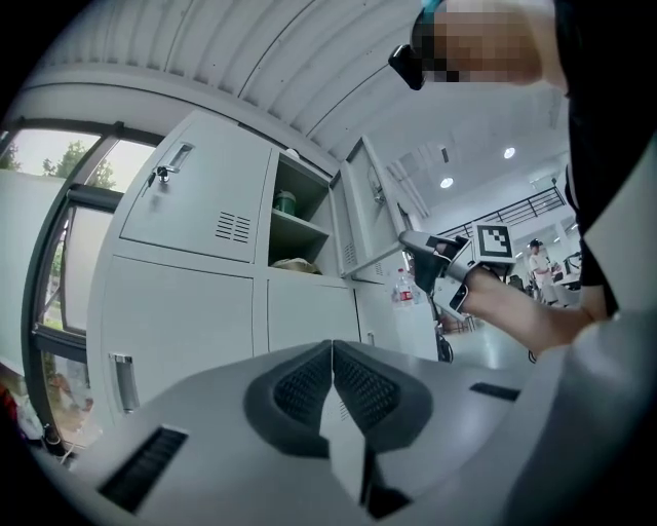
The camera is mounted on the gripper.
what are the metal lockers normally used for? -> they're used for storing belongings and keeping them secure.
Depth reading at pixel <190, 210>? Give it in mm. Write numbers in words. -> Two hundred thirty-two millimetres.
How far is pixel <321, 267> beyond pixel <239, 304> as seen from the camera? Give it in mm. Write numbers in words. -> Three hundred thirty-one millimetres.
At what distance from the camera does the door at pixel <359, 205> appear? Give it in mm. Write numbers in words. -> Four hundred fifty-six millimetres.
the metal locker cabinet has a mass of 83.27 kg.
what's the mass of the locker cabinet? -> its mass is 83.27 kg.
I want to know how far pixel <303, 317> is from the camera. Give it in mm. Write numbers in words. -> Three hundred forty-two millimetres.
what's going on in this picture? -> a wide fisheye view looks past dark gripper fingers at light grey metal lockers, one of them open, with a person on the right and a bright room behind.
